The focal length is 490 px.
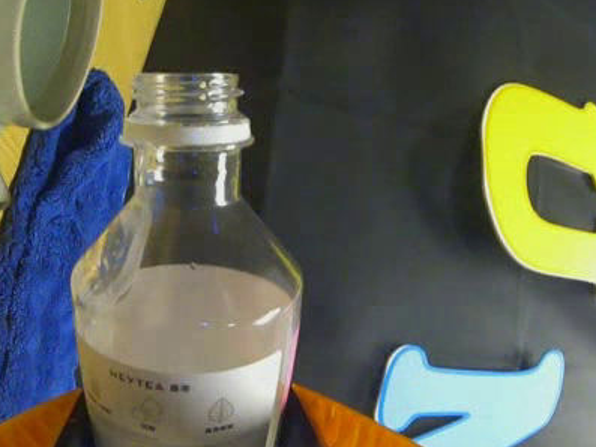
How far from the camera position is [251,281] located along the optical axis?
10.3cm

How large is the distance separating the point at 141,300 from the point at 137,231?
0.02 m

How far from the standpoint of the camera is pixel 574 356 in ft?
2.06

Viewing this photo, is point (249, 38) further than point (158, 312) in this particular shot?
Yes

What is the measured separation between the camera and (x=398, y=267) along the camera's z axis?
585mm

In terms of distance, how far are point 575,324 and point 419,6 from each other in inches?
24.40

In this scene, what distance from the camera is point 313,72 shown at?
0.63 m

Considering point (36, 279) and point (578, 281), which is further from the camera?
point (578, 281)

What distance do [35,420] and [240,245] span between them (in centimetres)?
7.9

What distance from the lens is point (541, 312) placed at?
2.053ft

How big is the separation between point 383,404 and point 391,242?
0.22 meters

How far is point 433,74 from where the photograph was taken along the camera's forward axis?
2.209 ft

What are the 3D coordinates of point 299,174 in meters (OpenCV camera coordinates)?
(0.003, -0.068, 0.590)

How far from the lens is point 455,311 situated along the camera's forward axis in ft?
1.93

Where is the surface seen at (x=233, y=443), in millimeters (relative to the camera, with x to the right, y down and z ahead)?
(-13, 63, 108)

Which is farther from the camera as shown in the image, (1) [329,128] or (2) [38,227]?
(1) [329,128]

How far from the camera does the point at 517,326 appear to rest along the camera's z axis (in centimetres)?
60.8

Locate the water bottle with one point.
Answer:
[188,354]
